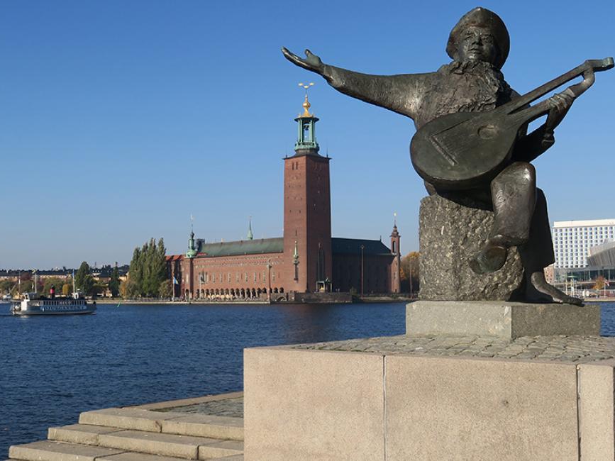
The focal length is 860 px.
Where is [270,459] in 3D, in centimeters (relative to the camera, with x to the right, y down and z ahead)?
(-22, 137, 517)

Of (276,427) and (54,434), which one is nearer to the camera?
(276,427)

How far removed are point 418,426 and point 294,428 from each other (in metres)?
0.85

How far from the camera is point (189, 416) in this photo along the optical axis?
315 inches

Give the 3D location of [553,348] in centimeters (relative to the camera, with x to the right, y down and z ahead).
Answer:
(143, 68, 497)

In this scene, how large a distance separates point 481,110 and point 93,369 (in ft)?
86.6

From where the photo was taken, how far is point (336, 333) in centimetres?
4822

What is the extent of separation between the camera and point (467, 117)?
19.0 feet

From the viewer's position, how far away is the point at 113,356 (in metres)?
35.6

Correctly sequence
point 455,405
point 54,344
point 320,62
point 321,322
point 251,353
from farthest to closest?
point 321,322, point 54,344, point 320,62, point 251,353, point 455,405

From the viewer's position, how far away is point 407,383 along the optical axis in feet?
15.1

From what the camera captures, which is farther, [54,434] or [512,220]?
[54,434]

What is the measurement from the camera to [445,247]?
241 inches

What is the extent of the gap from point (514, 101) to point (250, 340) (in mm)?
38315

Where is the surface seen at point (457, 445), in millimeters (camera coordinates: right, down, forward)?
(768, 1104, 4408)

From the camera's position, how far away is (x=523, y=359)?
447 centimetres

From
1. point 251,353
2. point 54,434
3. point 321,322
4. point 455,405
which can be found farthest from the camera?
point 321,322

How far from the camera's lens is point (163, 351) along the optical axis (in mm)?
37041

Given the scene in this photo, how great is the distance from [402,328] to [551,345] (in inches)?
1817

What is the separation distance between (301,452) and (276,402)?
1.07 feet

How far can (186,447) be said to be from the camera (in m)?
6.87

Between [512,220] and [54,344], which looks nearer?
[512,220]

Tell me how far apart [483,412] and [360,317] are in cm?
6810
